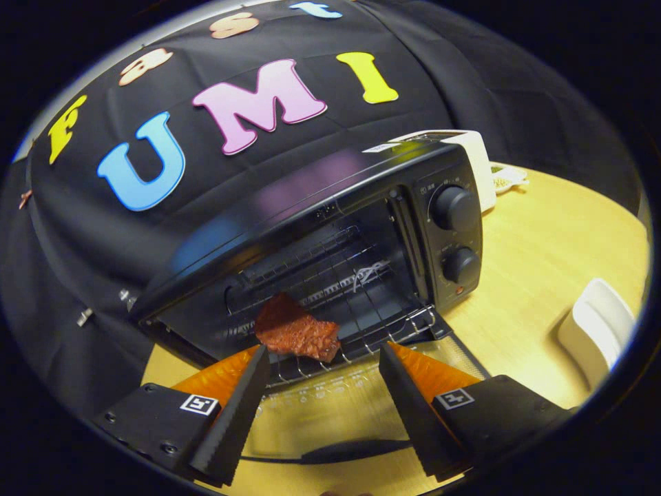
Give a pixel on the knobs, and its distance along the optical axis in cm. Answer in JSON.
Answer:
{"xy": [461, 266], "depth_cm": 16.7}

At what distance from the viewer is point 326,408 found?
0.174 metres

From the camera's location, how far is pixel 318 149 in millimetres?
661

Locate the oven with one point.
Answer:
[314,254]

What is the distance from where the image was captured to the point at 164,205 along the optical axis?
57.8cm

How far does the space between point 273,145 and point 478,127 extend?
2.824ft

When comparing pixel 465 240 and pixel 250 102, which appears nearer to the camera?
pixel 465 240

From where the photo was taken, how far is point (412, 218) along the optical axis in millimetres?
147

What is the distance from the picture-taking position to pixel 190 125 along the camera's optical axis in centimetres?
50.5

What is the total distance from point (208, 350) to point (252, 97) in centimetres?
76.1

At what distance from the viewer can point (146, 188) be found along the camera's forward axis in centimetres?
53.1

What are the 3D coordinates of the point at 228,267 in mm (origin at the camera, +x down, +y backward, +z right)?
(14, -131, -64)

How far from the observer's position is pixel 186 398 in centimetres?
5.6

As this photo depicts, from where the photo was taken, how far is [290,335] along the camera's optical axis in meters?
0.177

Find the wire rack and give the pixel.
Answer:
(356, 302)

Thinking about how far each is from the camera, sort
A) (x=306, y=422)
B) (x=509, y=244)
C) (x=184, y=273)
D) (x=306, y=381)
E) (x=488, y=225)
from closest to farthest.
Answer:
(x=184, y=273)
(x=306, y=422)
(x=306, y=381)
(x=509, y=244)
(x=488, y=225)

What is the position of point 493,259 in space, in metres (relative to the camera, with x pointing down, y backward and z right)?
(0.015, -0.255, 0.227)

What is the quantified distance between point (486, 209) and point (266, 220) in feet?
1.312

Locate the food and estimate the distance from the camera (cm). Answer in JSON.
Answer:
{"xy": [295, 333], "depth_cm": 17.9}

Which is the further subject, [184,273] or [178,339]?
[178,339]

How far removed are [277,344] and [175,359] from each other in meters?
0.362
